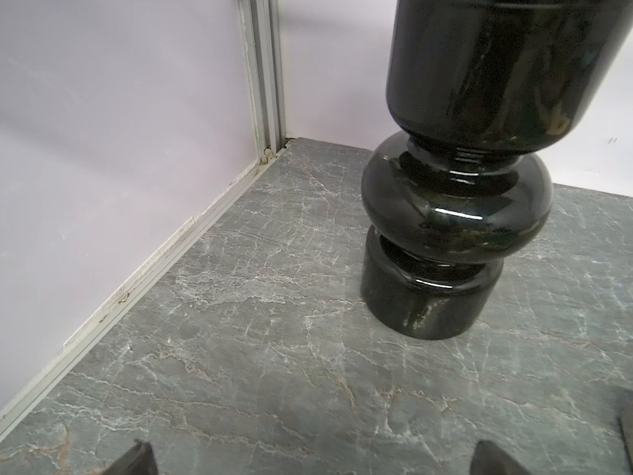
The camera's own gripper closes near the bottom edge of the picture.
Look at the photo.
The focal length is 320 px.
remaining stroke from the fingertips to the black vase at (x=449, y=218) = 9.4 centimeters.
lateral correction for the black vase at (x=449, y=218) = Right: 7.2 centimeters.
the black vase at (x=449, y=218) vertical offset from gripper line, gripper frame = Up: 4.0 centimeters.
